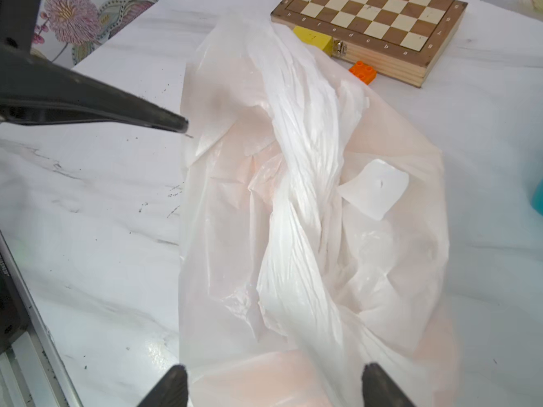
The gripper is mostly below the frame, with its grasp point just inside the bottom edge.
For the fingertips to meet the plastic bag at (310, 278), what sideways, vertical and forward/back shift is required? (Unit: m) -> right 0.021, up 0.004 and forward 0.048
